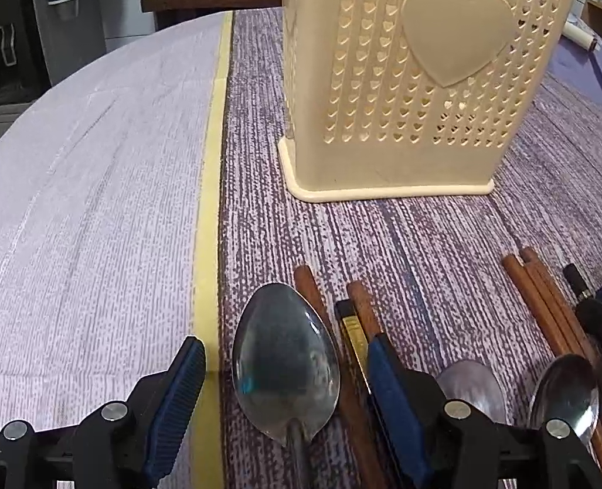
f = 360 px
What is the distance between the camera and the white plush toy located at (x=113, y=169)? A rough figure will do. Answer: white plush toy not visible
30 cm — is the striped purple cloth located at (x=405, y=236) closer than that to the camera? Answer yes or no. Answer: yes
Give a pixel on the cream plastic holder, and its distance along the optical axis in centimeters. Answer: (x=411, y=48), 13 cm
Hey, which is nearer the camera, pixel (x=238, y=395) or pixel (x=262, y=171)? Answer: pixel (x=238, y=395)
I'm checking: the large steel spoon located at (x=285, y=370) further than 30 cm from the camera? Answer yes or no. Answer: no
